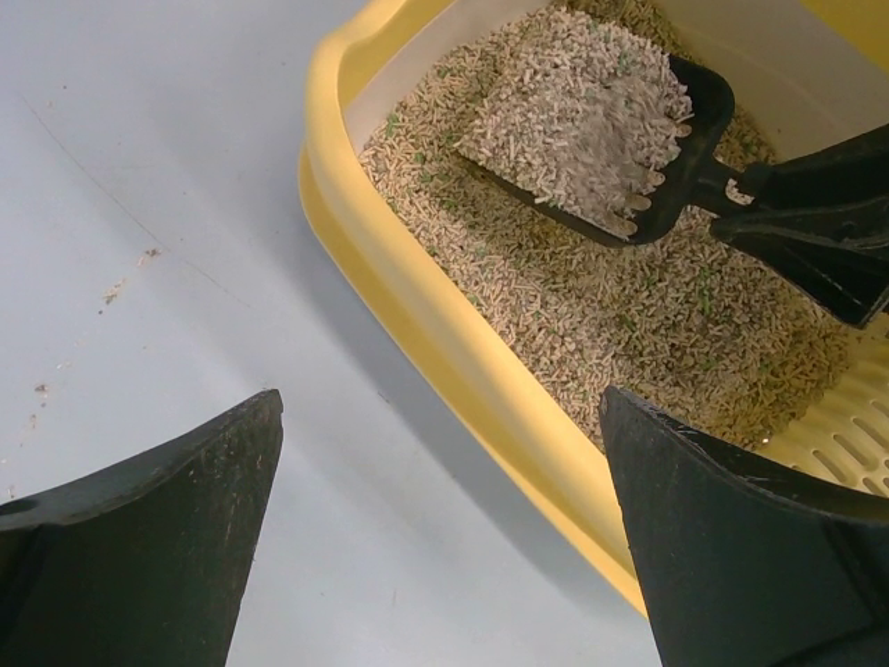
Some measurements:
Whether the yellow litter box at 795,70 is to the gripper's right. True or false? true
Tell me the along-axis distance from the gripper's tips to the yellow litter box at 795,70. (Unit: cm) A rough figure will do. 23 cm
